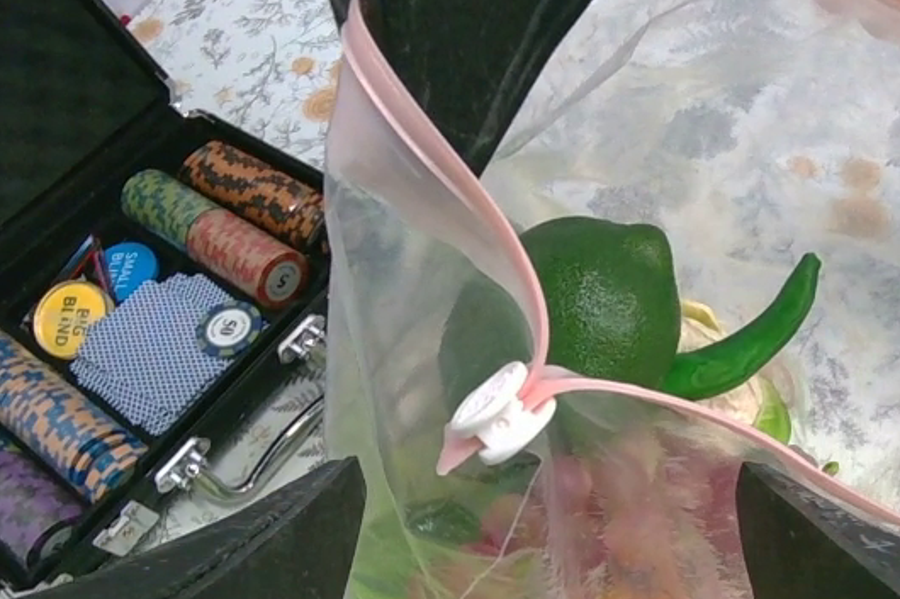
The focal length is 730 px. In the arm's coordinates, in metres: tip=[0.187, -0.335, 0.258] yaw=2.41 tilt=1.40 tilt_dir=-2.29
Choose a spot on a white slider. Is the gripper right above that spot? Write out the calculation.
White slider: pixel (496, 421)
Spot straight below the gripper: (546, 479)
Offset right in the picture ≈ -0.005 m
Offset up in the picture ≈ -0.005 m, after correcting for the viewing angle (in raw pixels, the point is above the landing spot)
Picture right, in the arm's axes = (cos(yaw), sin(yaw)) = (cos(2.41), sin(2.41)) = (-0.744, 0.668)
Picture up, in the arm's axes = (-sin(yaw), cos(yaw)) = (-0.668, -0.744)
Move = offset right · picture right + offset up · picture up = -0.005 · (-0.744, 0.668) + (-0.005) · (-0.668, -0.744) = (0.007, 0.000) m
Goal = tip + move = (0.187, -0.335) + (0.007, 0.000) = (0.194, -0.335) m
Distance to move = √(0.007² + 0.000²) = 0.007 m
Lined up (within 0.02 m)? 0.007 < 0.02, so yes
